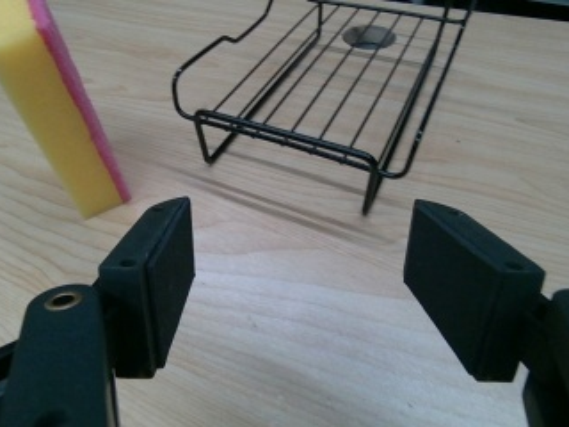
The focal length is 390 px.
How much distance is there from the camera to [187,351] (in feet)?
0.580

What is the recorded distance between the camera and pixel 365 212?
22.3 centimetres

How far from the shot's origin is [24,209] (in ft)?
0.773

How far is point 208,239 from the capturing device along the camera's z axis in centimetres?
21.7

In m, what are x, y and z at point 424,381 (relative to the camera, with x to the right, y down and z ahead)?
(0.059, 0.072, 0.167)

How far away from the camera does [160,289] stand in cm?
7.5

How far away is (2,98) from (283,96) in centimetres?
24.1

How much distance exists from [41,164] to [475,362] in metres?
0.285

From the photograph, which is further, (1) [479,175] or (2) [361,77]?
(2) [361,77]

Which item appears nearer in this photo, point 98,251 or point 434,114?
point 98,251

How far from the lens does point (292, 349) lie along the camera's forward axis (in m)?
0.177

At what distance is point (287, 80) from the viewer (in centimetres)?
32.1

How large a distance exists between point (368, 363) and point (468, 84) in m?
0.242

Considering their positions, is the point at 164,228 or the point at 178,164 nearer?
the point at 164,228

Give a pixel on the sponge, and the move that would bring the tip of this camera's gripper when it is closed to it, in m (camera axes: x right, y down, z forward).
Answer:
(43, 107), offset (-0.116, -0.056, 0.061)

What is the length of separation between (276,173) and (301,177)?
1.6 centimetres

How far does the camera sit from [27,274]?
0.205 meters

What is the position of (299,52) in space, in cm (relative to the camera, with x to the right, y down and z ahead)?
(1.3, -14.7, 35.2)

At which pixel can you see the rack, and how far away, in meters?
(328,91), 0.310 meters
